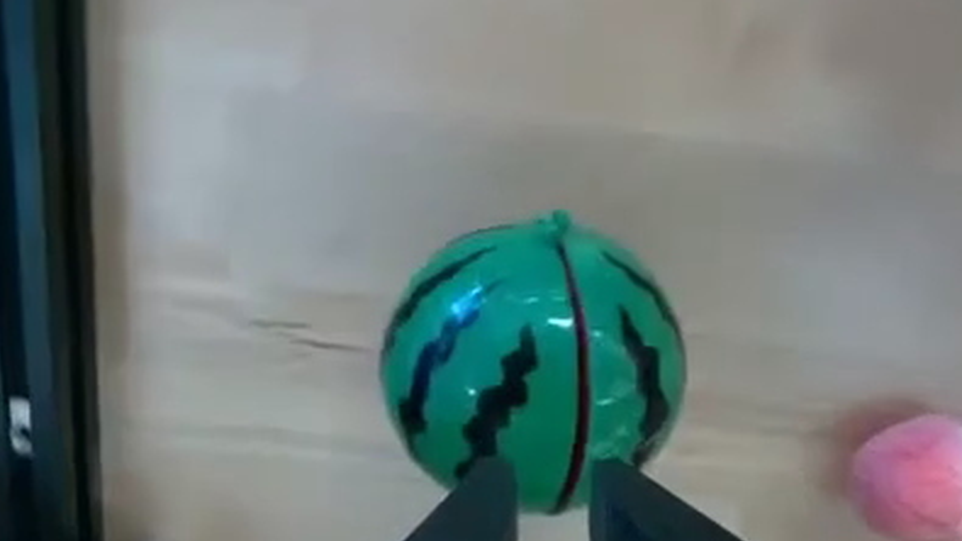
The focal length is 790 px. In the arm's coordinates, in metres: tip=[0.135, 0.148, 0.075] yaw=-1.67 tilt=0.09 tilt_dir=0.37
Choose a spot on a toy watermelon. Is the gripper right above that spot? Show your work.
Toy watermelon: at (537, 393)
Going straight down, the gripper lands at: (558, 420)
Gap right in the image ≈ -0.003 m
Gap up in the image ≈ 0.005 m
Image right, in the arm's axes = (cos(yaw), sin(yaw)) = (cos(-1.67), sin(-1.67)) = (-0.099, -0.995)
Image up, in the arm's axes = (-sin(yaw), cos(yaw)) = (0.995, -0.099)
Move = gap right × image right + gap up × image up = -0.003 × (-0.099, -0.995) + 0.005 × (0.995, -0.099) = (0.005, 0.002) m
Goal = tip + move = (0.135, 0.148) + (0.005, 0.002) = (0.140, 0.150) m
Length of the move = √(0.005² + 0.002²) = 0.005 m
Lined up (within 0.02 m)? 0.005 < 0.02, so yes
